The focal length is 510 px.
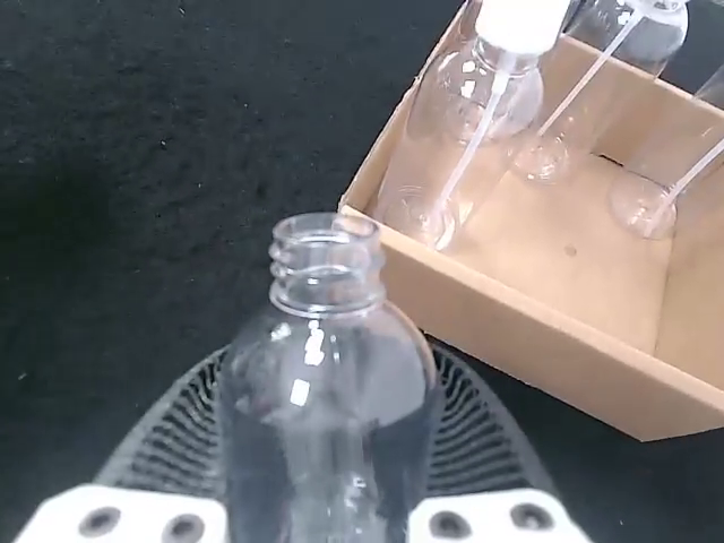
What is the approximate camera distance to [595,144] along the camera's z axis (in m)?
0.272

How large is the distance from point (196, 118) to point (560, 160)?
18.2 cm

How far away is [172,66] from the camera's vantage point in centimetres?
25.1

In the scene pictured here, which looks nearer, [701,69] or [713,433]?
[713,433]

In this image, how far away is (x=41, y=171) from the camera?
21.9 cm

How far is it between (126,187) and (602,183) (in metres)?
0.233

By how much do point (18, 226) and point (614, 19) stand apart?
25.4 cm

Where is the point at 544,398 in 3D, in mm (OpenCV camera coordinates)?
(78, 55, 214)

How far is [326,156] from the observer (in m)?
0.243

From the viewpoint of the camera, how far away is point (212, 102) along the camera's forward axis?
9.69 inches

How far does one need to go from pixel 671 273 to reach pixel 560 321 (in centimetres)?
11.8

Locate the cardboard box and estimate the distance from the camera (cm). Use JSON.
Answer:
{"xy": [543, 328], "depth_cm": 17.0}

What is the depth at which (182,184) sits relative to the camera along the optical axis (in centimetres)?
22.6

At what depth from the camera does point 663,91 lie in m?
0.242

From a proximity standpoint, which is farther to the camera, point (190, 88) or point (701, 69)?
point (701, 69)

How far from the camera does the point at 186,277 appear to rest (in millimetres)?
210

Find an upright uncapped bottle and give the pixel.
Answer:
(329, 396)

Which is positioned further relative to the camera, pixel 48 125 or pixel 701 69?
pixel 701 69

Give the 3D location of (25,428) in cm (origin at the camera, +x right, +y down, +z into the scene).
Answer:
(-11.6, 5.7, 18.1)
